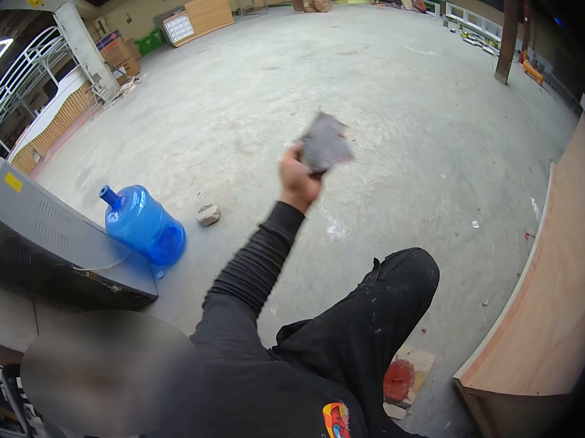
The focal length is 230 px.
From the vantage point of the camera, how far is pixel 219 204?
1.121 m

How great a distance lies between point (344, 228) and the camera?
964 mm

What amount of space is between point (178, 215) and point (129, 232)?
0.381 m

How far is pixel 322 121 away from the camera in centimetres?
43.1

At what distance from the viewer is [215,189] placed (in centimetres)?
116.4

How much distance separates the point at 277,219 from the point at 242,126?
3.989ft

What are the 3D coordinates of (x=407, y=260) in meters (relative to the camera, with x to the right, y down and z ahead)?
(0.231, 0.082, 0.404)

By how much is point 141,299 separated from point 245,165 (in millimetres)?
888

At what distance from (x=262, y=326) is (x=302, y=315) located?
0.154 metres

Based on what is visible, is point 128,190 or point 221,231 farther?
point 221,231

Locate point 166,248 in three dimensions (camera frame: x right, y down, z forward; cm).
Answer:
(-60.0, 14.6, 96.1)

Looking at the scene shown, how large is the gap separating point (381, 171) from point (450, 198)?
0.406 metres

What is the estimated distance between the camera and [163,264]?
3.120 ft

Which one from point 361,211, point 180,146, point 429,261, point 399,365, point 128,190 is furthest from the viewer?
point 180,146

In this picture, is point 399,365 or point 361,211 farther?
point 361,211

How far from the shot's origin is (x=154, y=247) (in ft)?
3.180

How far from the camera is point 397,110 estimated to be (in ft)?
4.362

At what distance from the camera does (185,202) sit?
115.7 centimetres

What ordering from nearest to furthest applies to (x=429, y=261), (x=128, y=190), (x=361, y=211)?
(x=429, y=261)
(x=128, y=190)
(x=361, y=211)

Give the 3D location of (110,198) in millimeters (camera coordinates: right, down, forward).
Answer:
(-675, -78, 637)

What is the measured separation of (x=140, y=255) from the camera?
90.3 centimetres

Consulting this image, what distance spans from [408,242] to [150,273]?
3.973 ft

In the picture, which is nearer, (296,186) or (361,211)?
(296,186)
